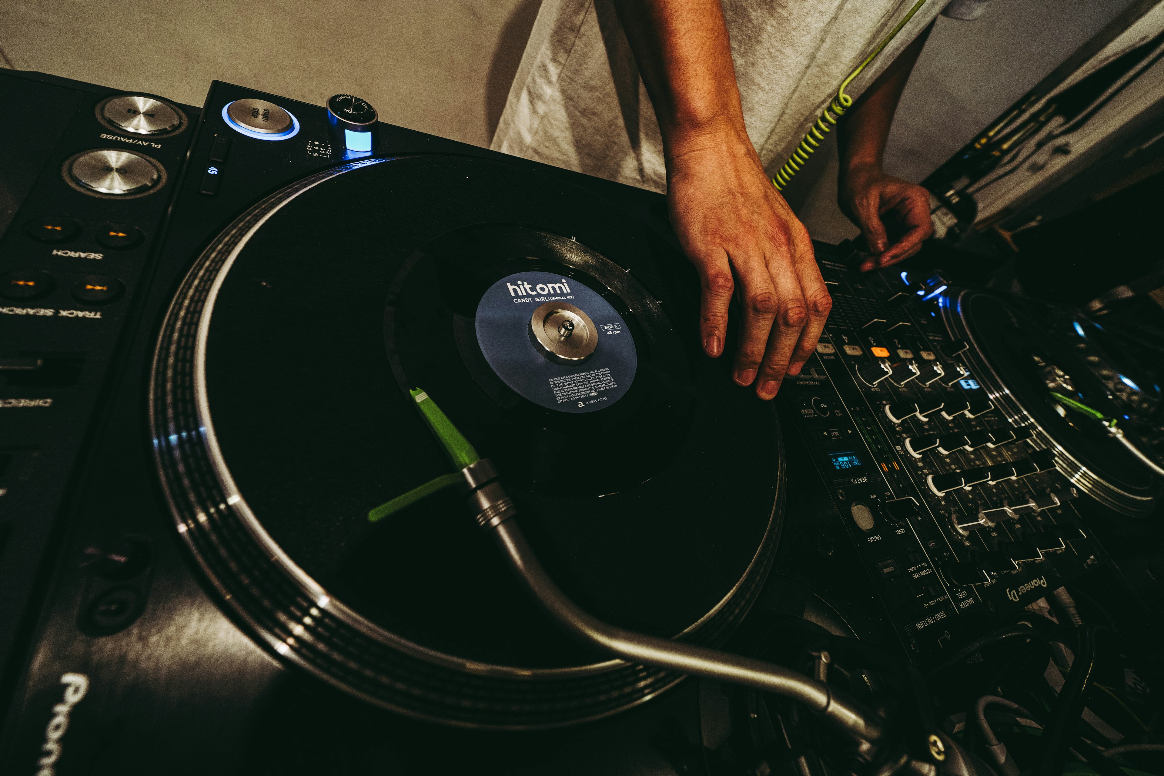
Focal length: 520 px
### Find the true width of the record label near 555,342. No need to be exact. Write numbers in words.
ten centimetres

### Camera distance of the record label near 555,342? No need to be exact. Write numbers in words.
twenty-nine centimetres

